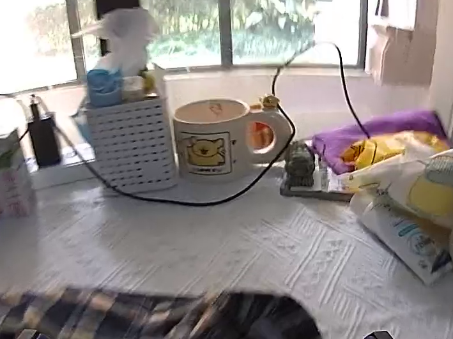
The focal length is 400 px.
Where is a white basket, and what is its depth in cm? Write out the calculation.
Pixel: (130, 135)
Endpoints: (94, 153), (173, 140)
Size in pixels = sqrt((173 - 94)**2 + (153 - 140)**2) = 80 px
Physical size ~ 9.4 cm
Distance from the camera = focal length * physical size / size in pixels = 400 * 9.4 / 80 = 47.0 cm
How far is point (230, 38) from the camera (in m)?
1.886
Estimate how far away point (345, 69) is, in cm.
202.8
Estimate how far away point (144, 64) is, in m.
0.461
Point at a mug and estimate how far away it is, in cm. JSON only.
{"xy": [211, 129], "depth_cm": 44.2}
